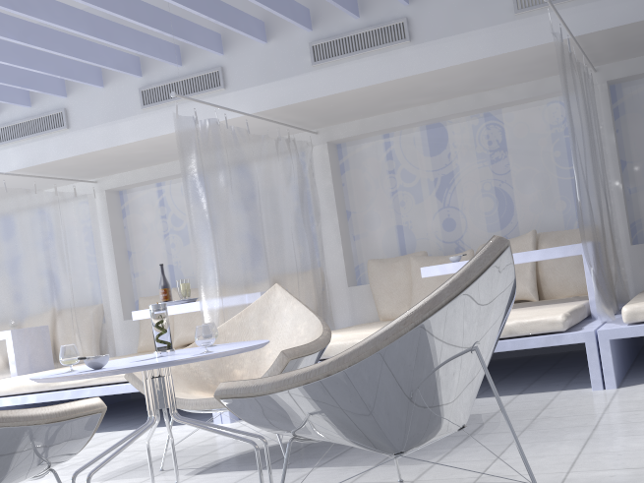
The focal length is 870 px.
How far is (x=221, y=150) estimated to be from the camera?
5580 mm

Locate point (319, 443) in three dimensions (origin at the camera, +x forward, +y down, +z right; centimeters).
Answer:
(396, 92, -1)

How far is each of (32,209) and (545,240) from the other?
160 inches

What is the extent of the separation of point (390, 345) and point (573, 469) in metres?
0.97

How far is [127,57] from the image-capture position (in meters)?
6.45

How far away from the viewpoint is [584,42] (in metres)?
5.48

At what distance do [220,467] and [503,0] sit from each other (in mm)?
3416

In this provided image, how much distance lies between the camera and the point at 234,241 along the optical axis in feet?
18.3

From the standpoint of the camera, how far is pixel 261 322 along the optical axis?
426 centimetres

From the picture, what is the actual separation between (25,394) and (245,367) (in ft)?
7.66

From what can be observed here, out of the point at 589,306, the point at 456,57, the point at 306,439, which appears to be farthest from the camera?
the point at 456,57

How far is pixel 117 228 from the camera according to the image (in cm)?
802

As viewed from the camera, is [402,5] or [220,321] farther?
[402,5]

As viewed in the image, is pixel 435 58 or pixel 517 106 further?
pixel 517 106

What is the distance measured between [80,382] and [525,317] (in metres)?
2.86

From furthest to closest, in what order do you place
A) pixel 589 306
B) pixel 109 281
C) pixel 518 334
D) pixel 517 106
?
pixel 109 281 → pixel 517 106 → pixel 589 306 → pixel 518 334

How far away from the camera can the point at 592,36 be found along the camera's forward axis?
17.6 feet

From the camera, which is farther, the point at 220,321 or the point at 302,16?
the point at 302,16

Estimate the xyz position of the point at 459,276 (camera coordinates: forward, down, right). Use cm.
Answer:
(223, 9, 35)

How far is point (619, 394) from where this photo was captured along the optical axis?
4013 millimetres

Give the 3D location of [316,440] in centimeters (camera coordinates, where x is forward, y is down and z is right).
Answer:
(256, 59, -2)

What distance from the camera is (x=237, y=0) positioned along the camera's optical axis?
6249 mm

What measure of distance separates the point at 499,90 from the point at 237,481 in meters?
4.09
